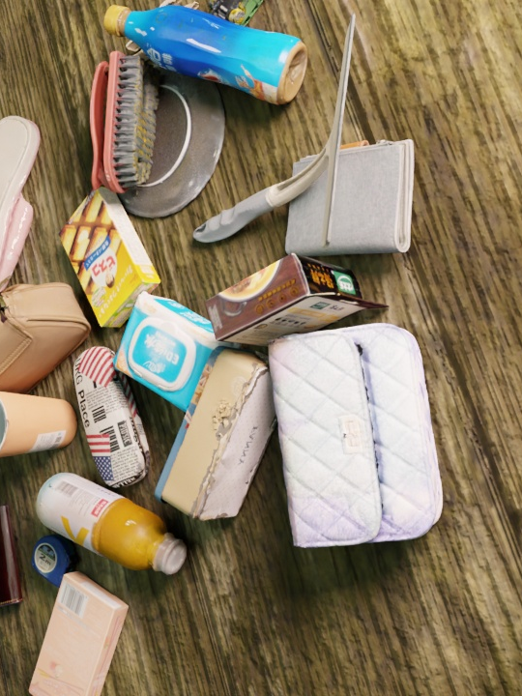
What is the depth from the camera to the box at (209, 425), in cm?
87.3
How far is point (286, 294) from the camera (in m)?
0.790
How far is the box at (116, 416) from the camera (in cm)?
100.0
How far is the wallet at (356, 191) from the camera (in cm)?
83.0
